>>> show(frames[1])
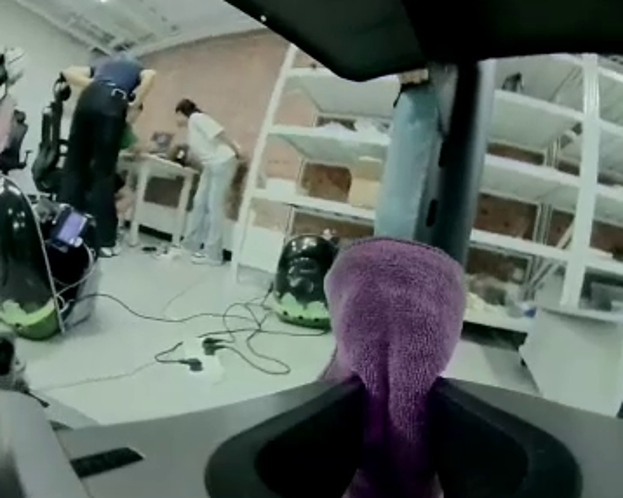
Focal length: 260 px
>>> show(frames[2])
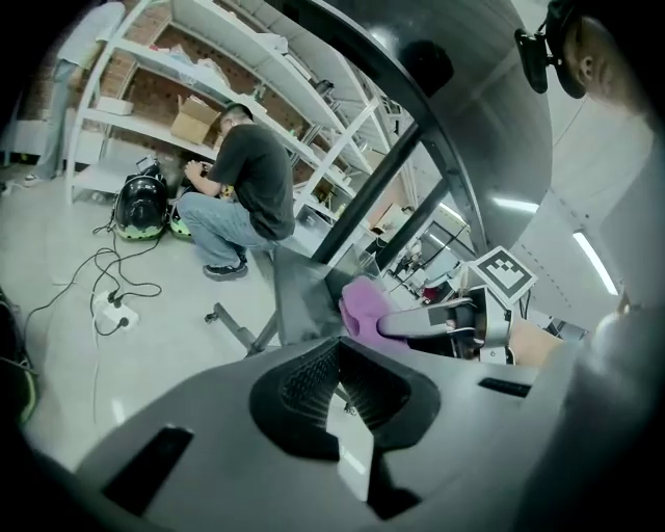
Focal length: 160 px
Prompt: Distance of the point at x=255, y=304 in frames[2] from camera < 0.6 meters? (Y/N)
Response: N

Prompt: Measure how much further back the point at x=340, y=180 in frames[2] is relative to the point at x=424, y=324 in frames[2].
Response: Something like 1.71 meters.

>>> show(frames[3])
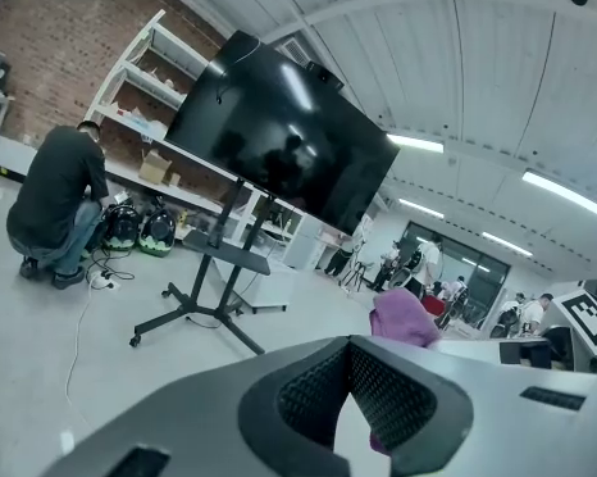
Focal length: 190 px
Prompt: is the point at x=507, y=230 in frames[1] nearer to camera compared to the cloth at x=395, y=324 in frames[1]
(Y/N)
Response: N

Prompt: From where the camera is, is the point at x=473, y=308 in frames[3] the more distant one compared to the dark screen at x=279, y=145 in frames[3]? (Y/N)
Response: Y

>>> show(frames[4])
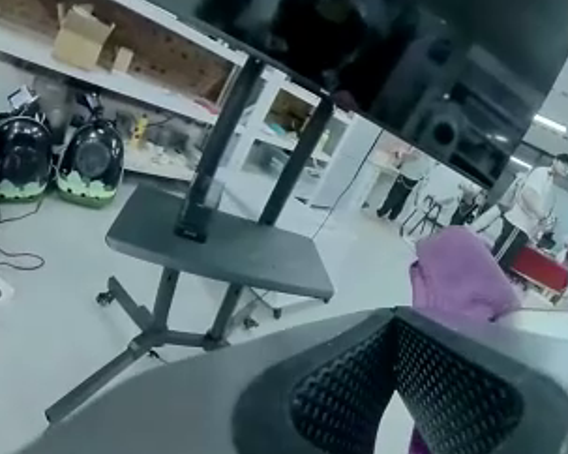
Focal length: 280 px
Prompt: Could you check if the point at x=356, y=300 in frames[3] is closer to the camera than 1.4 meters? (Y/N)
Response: N

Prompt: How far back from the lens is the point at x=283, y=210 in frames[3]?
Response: The camera is 3.58 meters from the point at x=283, y=210 in frames[3].

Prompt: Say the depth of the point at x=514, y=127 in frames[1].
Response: I'd say 1.33 meters.

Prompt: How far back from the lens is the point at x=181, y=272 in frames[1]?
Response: It's 1.81 meters away.

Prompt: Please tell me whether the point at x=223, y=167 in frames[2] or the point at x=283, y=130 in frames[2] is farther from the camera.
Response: The point at x=283, y=130 in frames[2] is further.

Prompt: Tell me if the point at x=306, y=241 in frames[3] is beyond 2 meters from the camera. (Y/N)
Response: Y

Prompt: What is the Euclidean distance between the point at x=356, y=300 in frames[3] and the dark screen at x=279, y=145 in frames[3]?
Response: Estimated: 3.23 meters.

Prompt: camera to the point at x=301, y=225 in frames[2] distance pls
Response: Its depth is about 2.29 meters.

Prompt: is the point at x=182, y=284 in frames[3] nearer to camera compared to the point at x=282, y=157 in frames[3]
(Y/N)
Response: N

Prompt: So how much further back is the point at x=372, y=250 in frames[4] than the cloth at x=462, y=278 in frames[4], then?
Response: Something like 2.58 meters.

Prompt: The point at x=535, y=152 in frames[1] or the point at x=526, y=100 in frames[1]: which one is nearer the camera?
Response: That's the point at x=526, y=100 in frames[1].

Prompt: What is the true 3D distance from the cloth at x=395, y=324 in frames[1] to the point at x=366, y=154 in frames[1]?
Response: Roughly 1.70 meters in a straight line.

